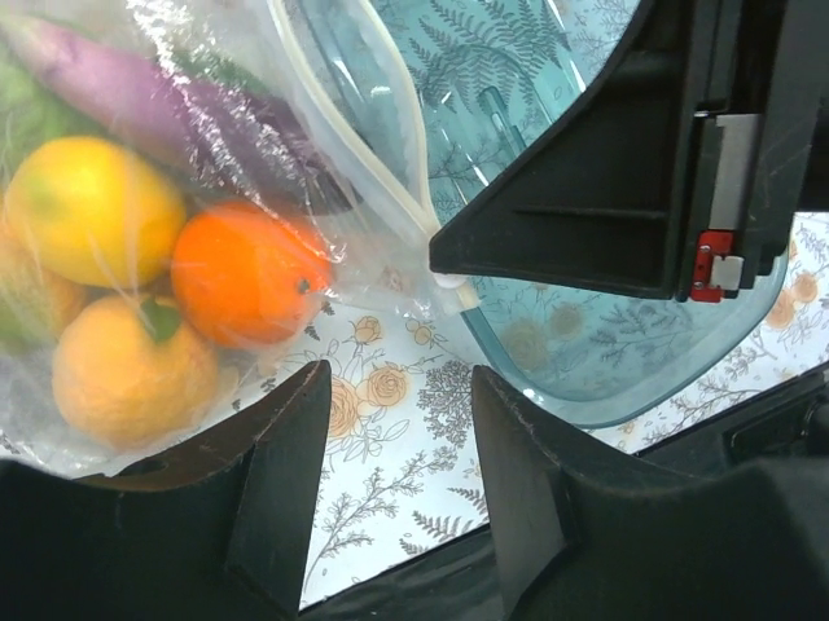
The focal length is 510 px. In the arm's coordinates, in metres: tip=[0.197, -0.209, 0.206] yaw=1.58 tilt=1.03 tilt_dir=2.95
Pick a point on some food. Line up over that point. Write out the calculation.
Food: pixel (249, 268)
Going straight down, the gripper lands at: (309, 375)
Offset right in the picture ≈ -0.043 m
Offset up in the picture ≈ 0.043 m
Picture right, in the arm's axes = (cos(yaw), sin(yaw)) = (cos(1.58), sin(1.58)) = (-0.009, 1.000)
Picture up, in the arm's axes = (-sin(yaw), cos(yaw)) = (-1.000, -0.009)
Move = offset right × picture right + offset up × picture up = -0.043 × (-0.009, 1.000) + 0.043 × (-1.000, -0.009) = (-0.043, -0.043) m
New position = tip + move = (0.197, -0.209) + (-0.043, -0.043) = (0.154, -0.252) m
Distance to move = √((-0.043)² + (-0.043)²) = 0.061 m
Already lined up (within 0.02 m)? 0.061 ≥ 0.02, so no
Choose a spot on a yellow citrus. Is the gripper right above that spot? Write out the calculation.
Yellow citrus: pixel (99, 216)
Going straight down, the gripper lands at: (309, 375)
Offset right in the picture ≈ -0.098 m
Offset up in the picture ≈ 0.059 m
Picture right, in the arm's axes = (cos(yaw), sin(yaw)) = (cos(1.58), sin(1.58)) = (-0.009, 1.000)
Picture up, in the arm's axes = (-sin(yaw), cos(yaw)) = (-1.000, -0.009)
Move = offset right × picture right + offset up × picture up = -0.098 × (-0.009, 1.000) + 0.059 × (-1.000, -0.009) = (-0.058, -0.099) m
New position = tip + move = (0.197, -0.209) + (-0.058, -0.099) = (0.139, -0.308) m
Distance to move = √((-0.058)² + (-0.099)²) = 0.115 m
Lined up (within 0.02 m)? 0.115 ≥ 0.02, so no
